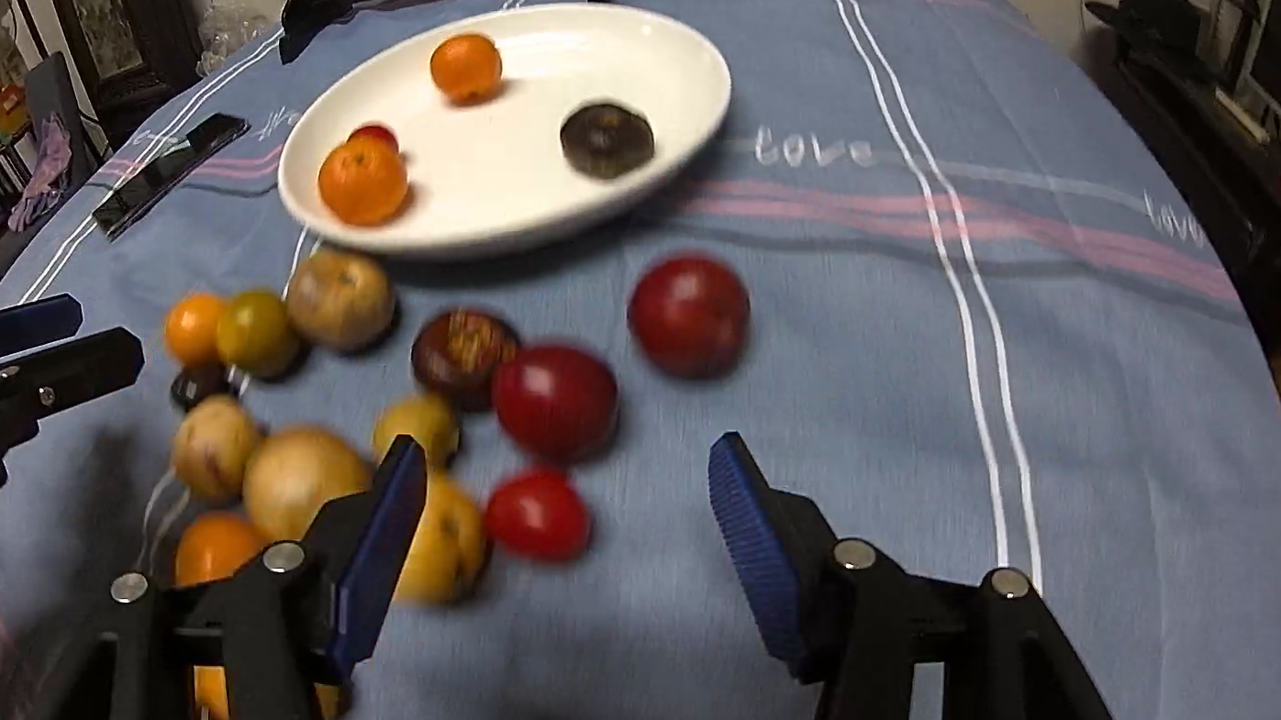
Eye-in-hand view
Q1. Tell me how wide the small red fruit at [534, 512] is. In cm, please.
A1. Around 2.9 cm, I'd say.

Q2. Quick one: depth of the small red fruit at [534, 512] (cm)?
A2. It's 14.5 cm away.

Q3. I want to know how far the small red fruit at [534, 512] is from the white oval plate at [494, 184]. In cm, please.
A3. About 17.8 cm.

